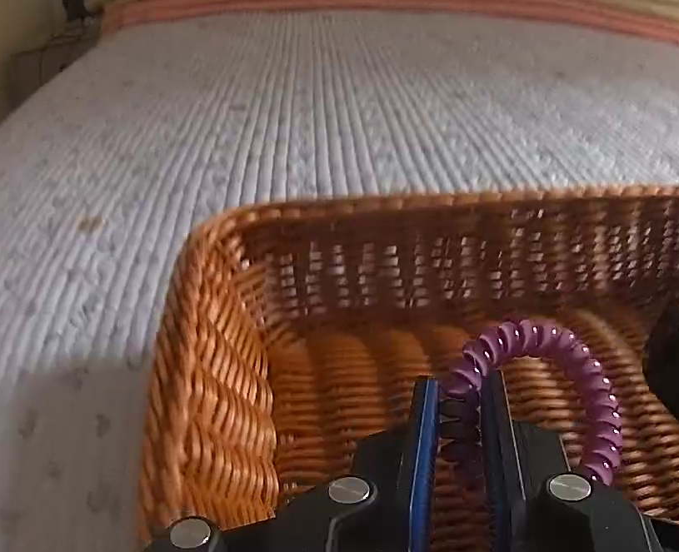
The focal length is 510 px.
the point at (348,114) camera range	46.7 centimeters
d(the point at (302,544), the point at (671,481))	16.6 centimeters
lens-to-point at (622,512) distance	6.3 centimeters
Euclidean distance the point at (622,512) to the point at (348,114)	44.7 centimeters
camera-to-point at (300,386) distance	21.3 centimeters
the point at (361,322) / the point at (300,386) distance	4.5 centimeters
